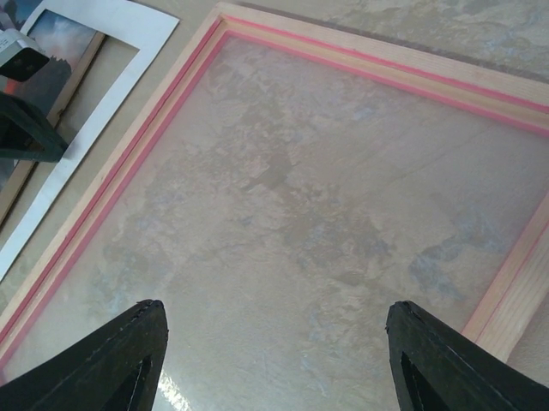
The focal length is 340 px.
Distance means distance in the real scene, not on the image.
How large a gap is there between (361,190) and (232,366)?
0.493ft

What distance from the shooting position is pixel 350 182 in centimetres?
23.8

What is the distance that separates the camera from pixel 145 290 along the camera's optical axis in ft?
0.912

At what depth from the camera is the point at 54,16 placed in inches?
19.03

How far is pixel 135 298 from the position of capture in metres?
0.279

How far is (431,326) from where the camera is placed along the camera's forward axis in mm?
75

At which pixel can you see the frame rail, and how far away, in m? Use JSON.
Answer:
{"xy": [369, 64], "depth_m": 0.257}

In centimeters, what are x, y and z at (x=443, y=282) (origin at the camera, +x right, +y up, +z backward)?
(10.0, -4.7, -19.7)

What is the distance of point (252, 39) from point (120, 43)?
0.630 feet

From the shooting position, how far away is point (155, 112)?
0.318 meters

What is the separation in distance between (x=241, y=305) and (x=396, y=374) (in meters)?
0.167

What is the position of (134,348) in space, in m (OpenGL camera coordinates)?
(-0.031, -0.032, -0.075)

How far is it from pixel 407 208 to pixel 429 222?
0.016 meters

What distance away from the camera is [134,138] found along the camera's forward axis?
12.36 inches

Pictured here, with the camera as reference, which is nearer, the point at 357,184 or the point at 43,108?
the point at 357,184

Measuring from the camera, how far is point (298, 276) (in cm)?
23.2

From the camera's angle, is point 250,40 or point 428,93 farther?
point 250,40
